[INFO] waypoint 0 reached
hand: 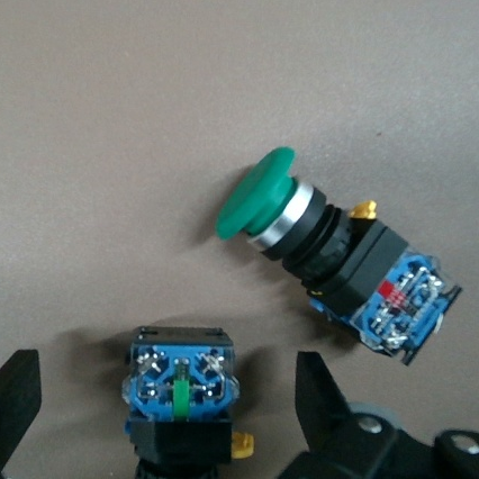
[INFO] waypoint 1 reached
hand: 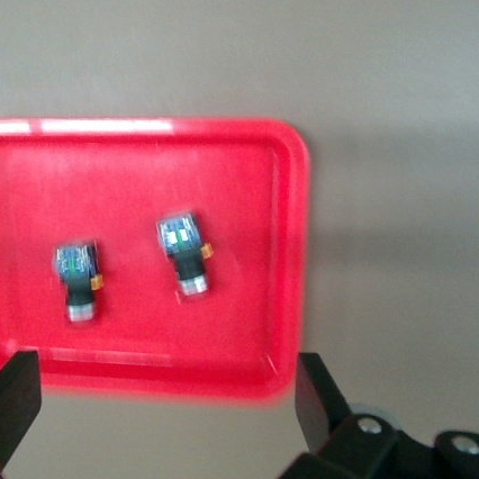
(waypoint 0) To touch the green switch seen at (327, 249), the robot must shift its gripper 5.2 cm right, 5.3 cm up and 2.1 cm back.
